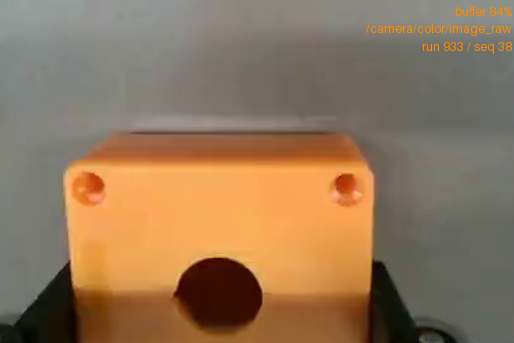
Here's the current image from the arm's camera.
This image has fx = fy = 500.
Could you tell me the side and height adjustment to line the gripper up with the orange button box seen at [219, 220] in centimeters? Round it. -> left by 0 cm, up by 3 cm
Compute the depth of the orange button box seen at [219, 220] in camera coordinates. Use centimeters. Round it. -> 12 cm
